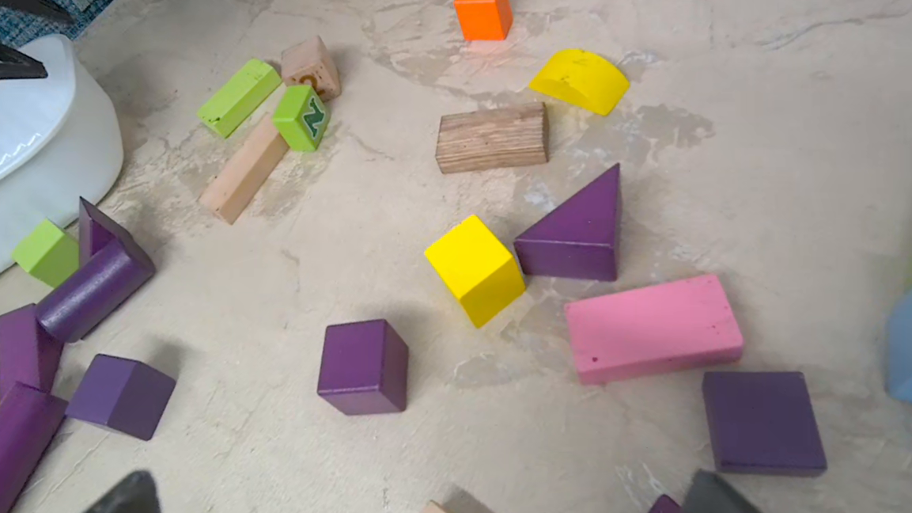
If the pink bar switched sides relative to the gripper, would it end up on the camera's right?
1) no 2) yes
1
Tallying items from right to left across the image, does the purple cube at pixel <365, 358> get tallied before the pink bar?
1) no 2) yes
1
